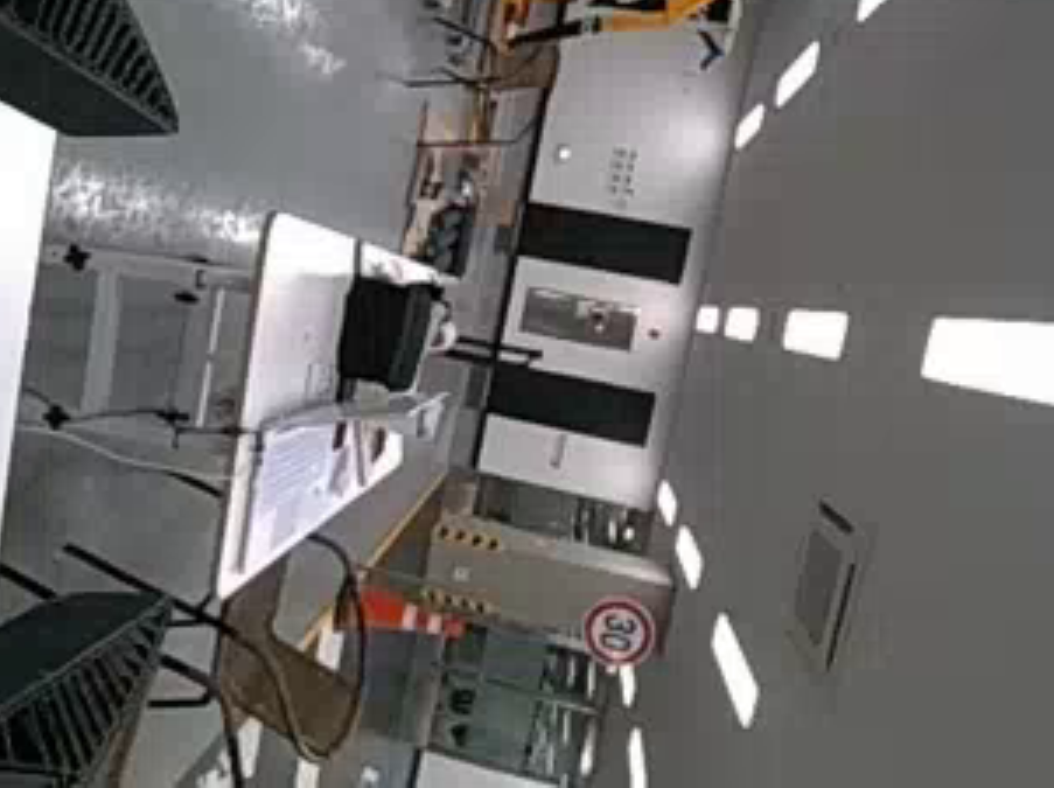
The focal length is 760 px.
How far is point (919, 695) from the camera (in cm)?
294.3
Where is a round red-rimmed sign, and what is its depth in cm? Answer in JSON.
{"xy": [621, 621], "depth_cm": 482.2}
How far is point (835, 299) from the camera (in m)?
4.902
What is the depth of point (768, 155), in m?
7.727
